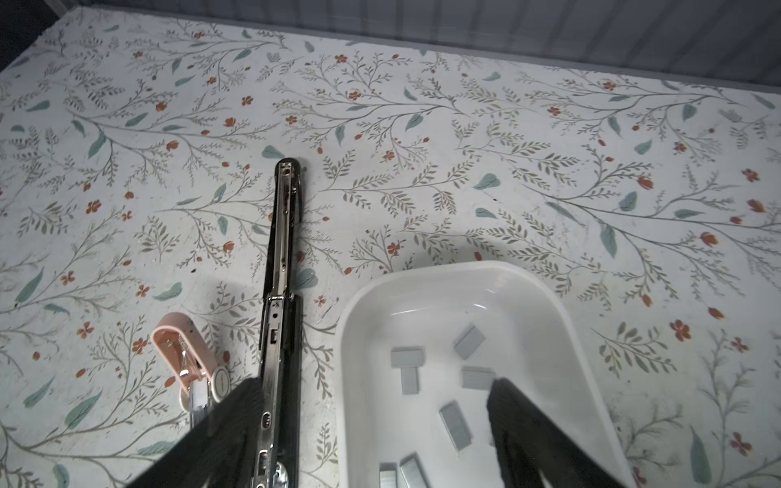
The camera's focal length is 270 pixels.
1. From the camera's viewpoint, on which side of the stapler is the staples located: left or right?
right
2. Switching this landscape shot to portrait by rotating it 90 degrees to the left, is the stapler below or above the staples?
below
